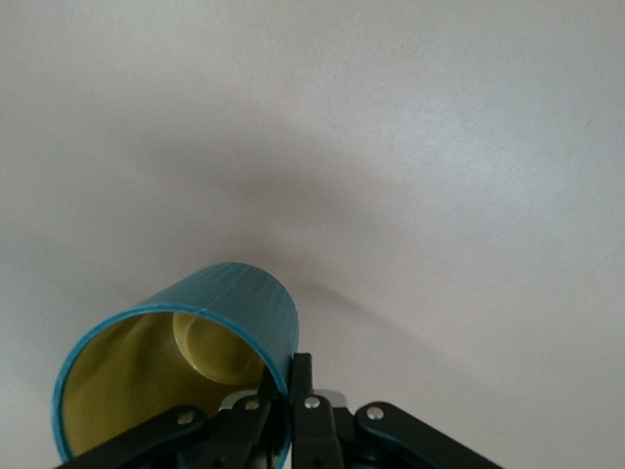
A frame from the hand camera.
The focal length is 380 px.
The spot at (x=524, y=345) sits 0.252 metres from the camera.
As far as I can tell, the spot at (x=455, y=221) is 0.240 metres from the camera.
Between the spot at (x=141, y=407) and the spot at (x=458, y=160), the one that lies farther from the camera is the spot at (x=458, y=160).
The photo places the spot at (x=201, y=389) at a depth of 0.199 metres.
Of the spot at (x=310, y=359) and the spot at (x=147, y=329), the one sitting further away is the spot at (x=147, y=329).
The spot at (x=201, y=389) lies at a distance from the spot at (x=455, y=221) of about 0.179 metres.
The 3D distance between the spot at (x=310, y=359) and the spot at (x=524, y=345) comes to 0.175 metres.
